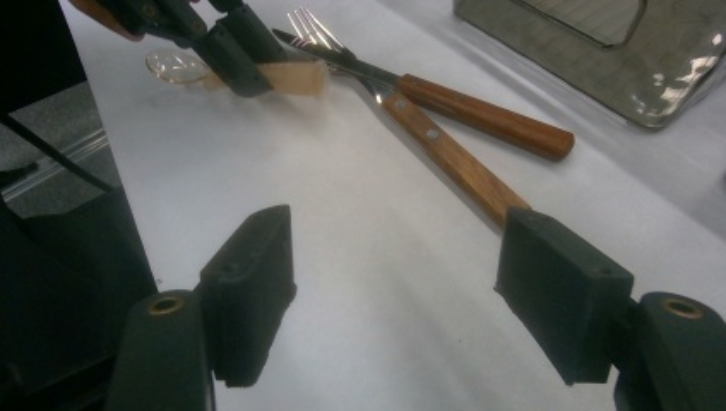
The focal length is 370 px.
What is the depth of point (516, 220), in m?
0.092
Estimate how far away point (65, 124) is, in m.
1.233
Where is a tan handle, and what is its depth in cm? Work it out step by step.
Pixel: (545, 141)
Opposite edges: (397, 86), (571, 150)
Apparent size = √((571 - 397)² + (150 - 86)²) = 185 px
Actual size ≈ 9.6 cm
Depth = focal length · actual size / apparent size = 370 · 9.6 / 185 = 19.2 cm
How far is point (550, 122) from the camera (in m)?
0.199
